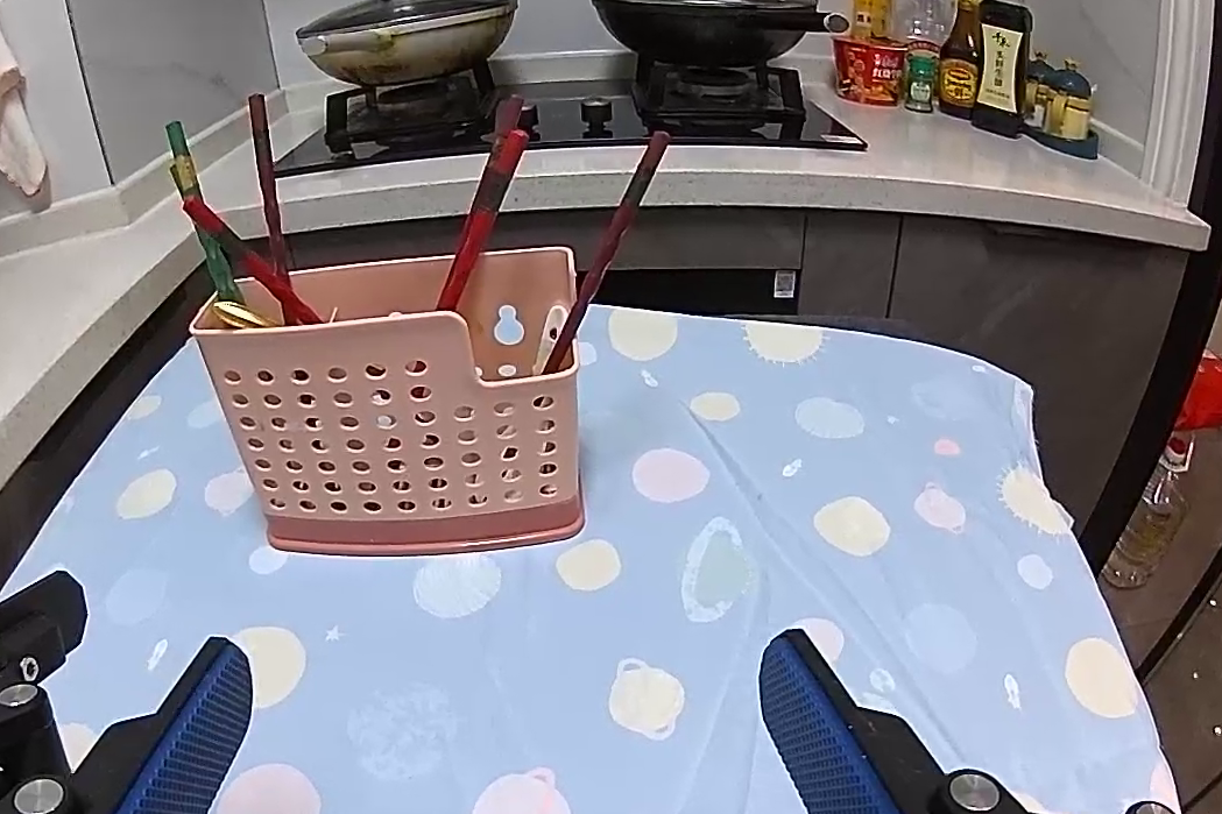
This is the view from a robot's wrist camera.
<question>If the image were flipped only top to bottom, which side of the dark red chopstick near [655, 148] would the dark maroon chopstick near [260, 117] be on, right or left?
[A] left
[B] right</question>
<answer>[A] left</answer>
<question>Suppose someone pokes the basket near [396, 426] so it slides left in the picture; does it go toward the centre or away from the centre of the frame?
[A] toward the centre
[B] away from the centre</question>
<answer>[B] away from the centre</answer>
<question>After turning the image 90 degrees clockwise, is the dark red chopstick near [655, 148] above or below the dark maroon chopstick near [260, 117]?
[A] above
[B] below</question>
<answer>[B] below</answer>
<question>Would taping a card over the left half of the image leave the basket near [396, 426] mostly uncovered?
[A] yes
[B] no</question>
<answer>[B] no</answer>
